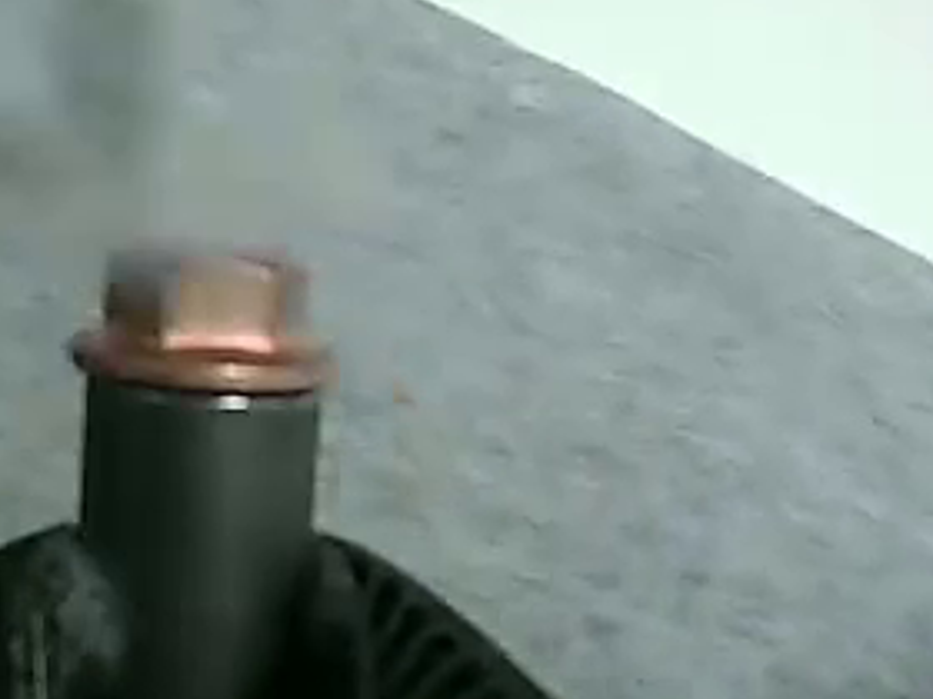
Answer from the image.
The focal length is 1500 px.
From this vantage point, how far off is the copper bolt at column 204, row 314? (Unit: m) 0.116 m
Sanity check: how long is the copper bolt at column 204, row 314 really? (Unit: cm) 1.7 cm
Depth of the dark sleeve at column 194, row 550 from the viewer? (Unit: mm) 113 mm
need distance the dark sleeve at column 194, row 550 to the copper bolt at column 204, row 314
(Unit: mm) 18 mm
